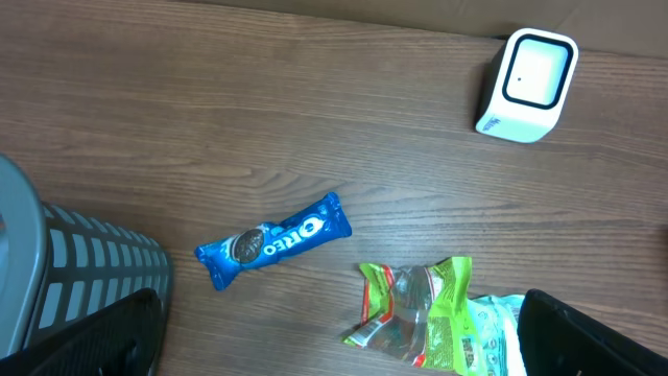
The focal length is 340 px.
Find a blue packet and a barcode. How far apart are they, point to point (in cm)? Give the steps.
Blue packet: at (272, 241), depth ≈ 42.6 cm
Barcode: at (360, 337), depth ≈ 39.5 cm
Difference in the image plane ≈ 15.2 cm
Depth difference = 42.6 - 39.5 = 3.1 cm
Total distance = √(difference in the image plane² + depth difference²) = √(15.2² + 3.1²) = 15.5 cm
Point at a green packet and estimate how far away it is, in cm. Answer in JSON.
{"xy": [421, 316], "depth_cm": 38.2}
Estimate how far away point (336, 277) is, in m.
0.447
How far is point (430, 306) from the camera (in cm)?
38.9
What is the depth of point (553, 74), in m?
0.421
